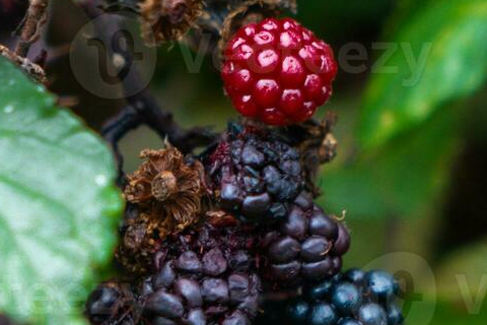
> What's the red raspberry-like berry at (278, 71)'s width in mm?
15
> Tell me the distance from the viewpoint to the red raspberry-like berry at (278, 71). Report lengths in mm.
198
